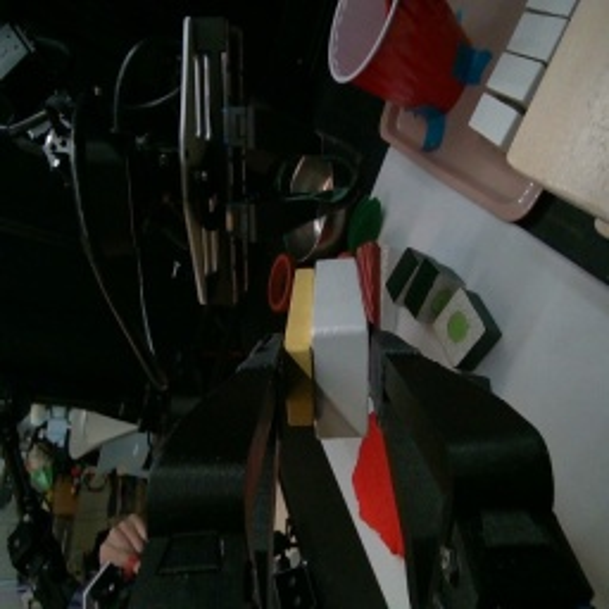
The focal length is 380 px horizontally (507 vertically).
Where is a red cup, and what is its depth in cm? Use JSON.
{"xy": [403, 53], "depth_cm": 30.6}
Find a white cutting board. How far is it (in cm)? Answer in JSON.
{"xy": [562, 143], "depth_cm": 16.5}
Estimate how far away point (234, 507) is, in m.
0.070
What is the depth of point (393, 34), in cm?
29.1
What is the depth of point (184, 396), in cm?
83.2
